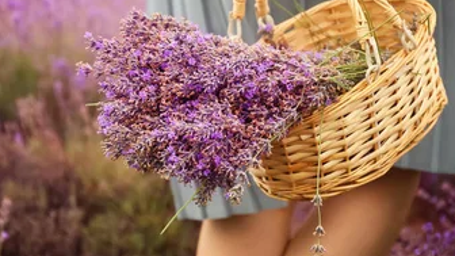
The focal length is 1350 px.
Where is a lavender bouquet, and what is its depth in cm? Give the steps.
Pixel: (205, 98)
Opposite edges: (99, 103), (364, 73)
Span in pixels = sqrt((364 - 99)^2 + (103 - 73)^2) = 267 px
Actual span: about 28.6 cm
Distance = focal length * actual span / span in pixels = 1350 * 28.6 / 267 = 144.6 cm
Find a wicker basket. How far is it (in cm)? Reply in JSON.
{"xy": [370, 102], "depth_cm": 149.5}
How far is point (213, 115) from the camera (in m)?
1.409
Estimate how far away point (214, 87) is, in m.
1.438
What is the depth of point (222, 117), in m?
1.402
